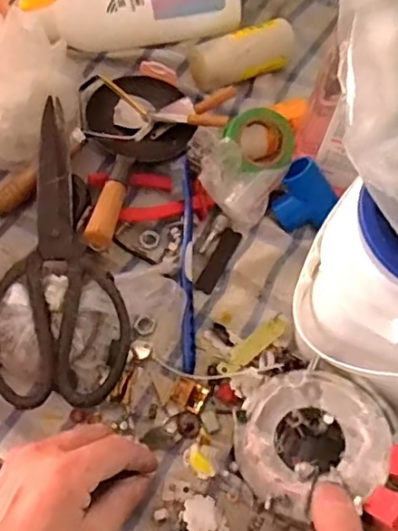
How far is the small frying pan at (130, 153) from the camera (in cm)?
52.2
